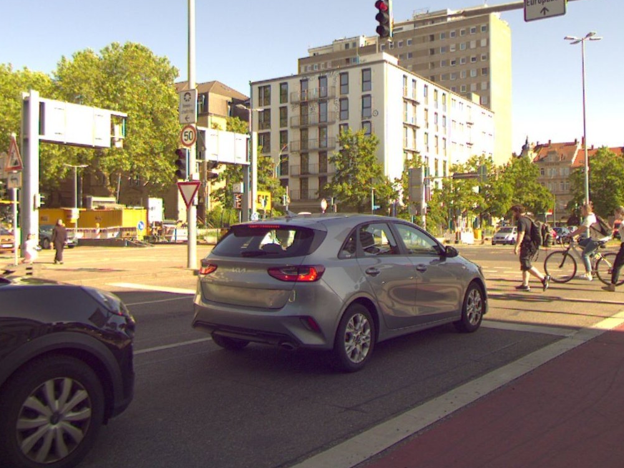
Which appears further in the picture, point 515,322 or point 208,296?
point 515,322

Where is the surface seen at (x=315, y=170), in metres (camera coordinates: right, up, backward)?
(0.39, 6.94, -69.75)

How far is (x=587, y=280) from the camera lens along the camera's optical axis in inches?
548

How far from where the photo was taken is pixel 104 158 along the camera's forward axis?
6204 cm

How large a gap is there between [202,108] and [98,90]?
41.1ft

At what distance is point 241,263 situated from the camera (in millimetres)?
5773

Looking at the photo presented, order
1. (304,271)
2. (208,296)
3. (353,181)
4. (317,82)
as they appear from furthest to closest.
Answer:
(317,82) → (353,181) → (208,296) → (304,271)

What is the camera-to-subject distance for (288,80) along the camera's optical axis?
71.8 m

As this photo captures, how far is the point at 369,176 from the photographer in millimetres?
65915

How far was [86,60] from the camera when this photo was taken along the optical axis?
204ft

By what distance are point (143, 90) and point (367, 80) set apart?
2365 cm

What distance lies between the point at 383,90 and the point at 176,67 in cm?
2347

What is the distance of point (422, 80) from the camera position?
7351cm

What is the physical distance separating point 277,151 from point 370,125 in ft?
41.3

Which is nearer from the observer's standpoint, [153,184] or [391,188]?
[391,188]

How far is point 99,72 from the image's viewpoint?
6246 cm

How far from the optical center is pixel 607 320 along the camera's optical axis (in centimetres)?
857

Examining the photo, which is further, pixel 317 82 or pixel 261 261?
pixel 317 82

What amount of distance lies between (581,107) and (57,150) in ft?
160

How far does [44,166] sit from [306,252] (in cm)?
6990

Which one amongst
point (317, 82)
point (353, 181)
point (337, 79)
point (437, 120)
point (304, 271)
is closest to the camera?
point (304, 271)

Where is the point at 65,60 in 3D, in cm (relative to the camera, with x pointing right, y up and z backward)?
(-2752, 1855, -6712)

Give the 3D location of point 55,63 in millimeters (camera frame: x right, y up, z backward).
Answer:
(-26914, 17189, -63222)
